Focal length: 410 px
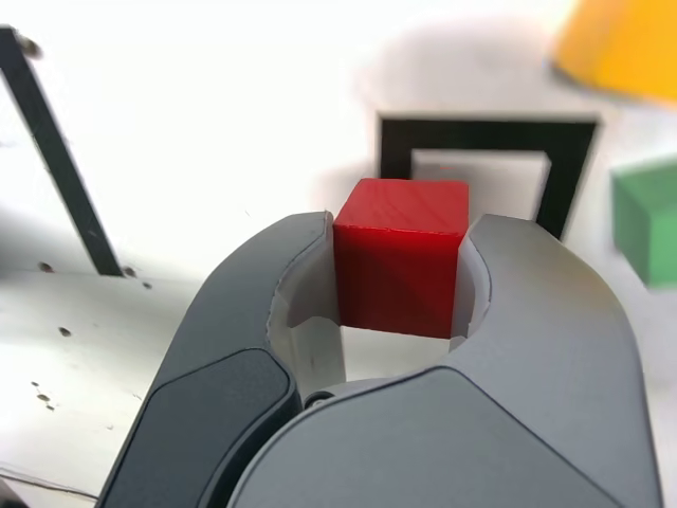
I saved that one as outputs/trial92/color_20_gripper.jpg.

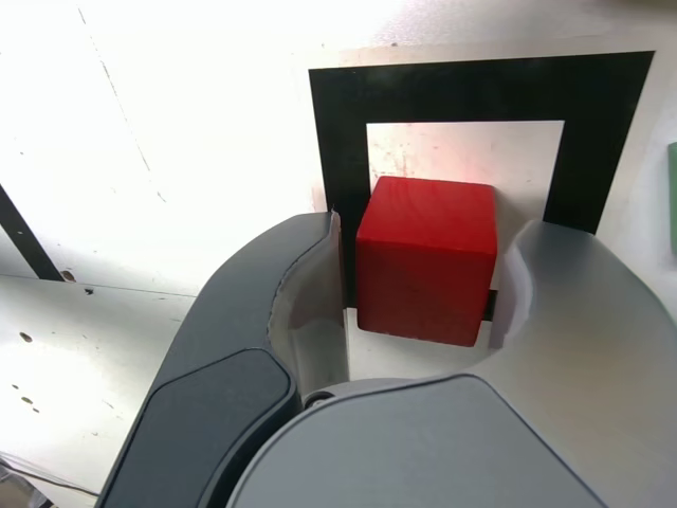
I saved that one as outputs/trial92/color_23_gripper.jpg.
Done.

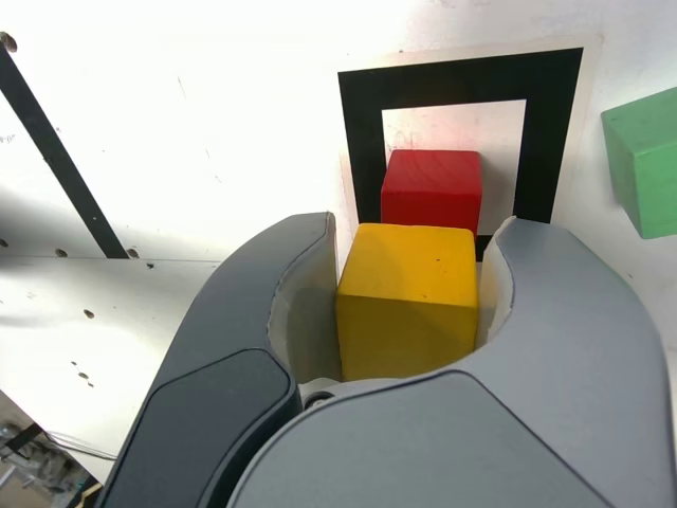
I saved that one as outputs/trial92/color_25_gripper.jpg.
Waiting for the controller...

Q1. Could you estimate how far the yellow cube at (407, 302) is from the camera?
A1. Approx. 11.1 cm.

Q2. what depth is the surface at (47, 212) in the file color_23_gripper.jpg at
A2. Approx. 20.9 cm.

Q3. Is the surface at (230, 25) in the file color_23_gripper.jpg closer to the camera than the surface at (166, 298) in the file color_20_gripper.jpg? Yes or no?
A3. Yes.

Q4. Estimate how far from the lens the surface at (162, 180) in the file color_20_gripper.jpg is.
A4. Approx. 22.9 cm.

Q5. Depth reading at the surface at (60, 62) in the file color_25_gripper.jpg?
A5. Approx. 20.8 cm.

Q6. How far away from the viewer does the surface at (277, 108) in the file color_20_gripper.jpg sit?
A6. Approx. 19.7 cm.

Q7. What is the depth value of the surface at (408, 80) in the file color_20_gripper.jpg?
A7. Approx. 18.1 cm.

